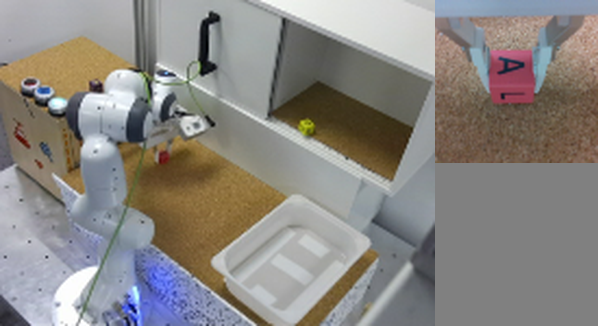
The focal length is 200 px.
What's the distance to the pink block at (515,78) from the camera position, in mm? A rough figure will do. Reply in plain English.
The camera is 158 mm from the pink block at (515,78).
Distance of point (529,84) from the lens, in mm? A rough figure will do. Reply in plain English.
Its depth is about 156 mm.
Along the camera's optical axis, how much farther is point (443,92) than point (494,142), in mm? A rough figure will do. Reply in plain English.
Point (443,92) sits 27 mm further back.
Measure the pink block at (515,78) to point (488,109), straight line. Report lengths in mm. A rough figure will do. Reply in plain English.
They're about 42 mm apart.
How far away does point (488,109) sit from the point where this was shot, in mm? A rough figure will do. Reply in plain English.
179 mm, roughly.
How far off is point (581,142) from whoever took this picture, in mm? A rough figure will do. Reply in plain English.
158 mm, roughly.
